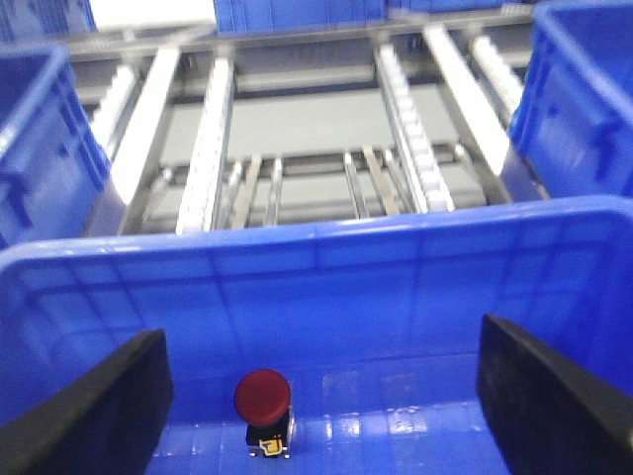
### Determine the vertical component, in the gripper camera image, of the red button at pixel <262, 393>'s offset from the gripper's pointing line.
6.0 inches down

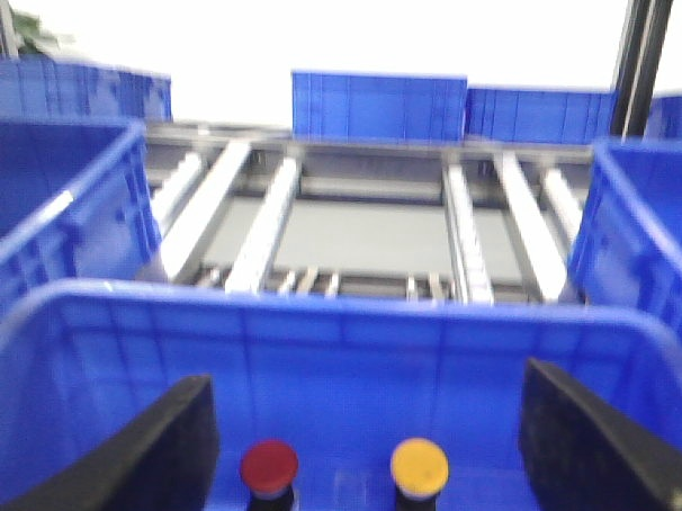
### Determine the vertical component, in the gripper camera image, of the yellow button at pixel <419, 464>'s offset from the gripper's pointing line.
7.5 inches down

